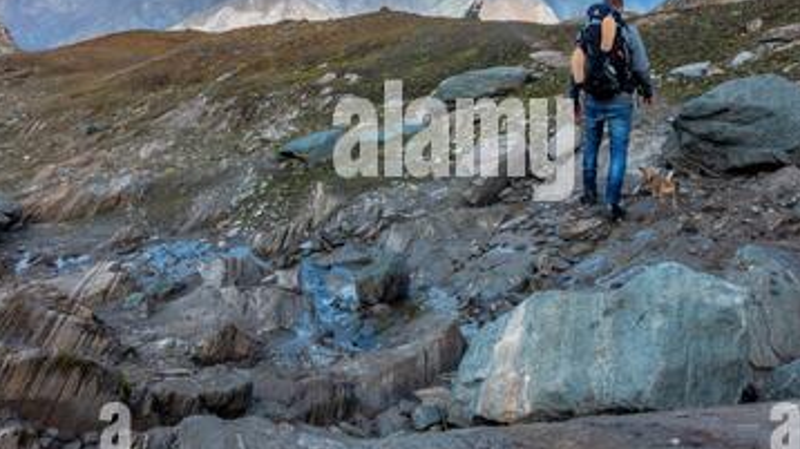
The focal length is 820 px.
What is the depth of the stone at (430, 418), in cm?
875.0
